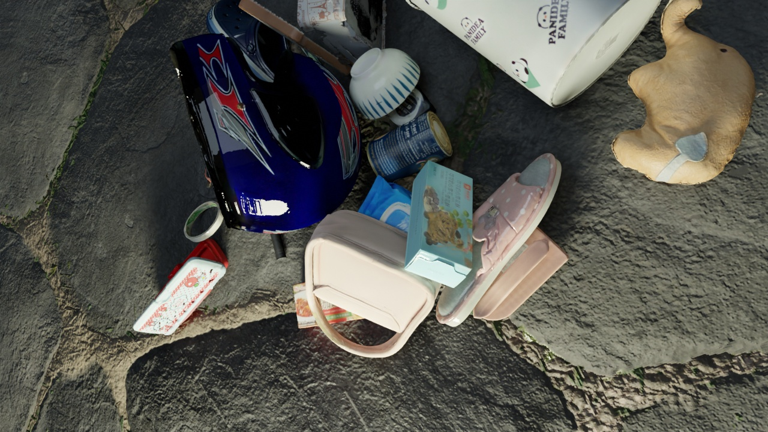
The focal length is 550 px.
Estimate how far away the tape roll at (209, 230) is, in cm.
104.0
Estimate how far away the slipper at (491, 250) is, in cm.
74.7
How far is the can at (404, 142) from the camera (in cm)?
83.4
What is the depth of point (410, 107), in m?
0.85
